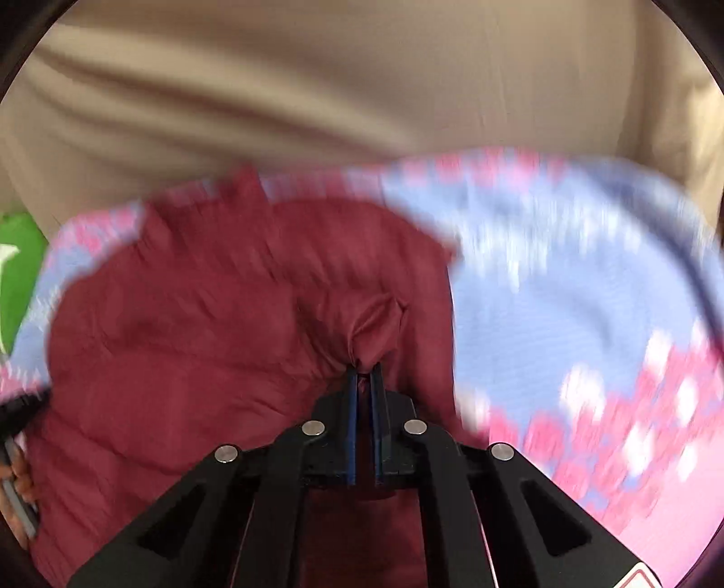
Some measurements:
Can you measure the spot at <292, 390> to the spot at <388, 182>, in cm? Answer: 20.7
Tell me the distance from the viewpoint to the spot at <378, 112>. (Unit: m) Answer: 0.220
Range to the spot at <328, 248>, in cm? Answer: 17.1
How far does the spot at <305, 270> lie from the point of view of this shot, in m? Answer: 0.169
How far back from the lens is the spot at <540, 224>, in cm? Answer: 20.0
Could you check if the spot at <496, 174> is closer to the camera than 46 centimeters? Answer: Yes
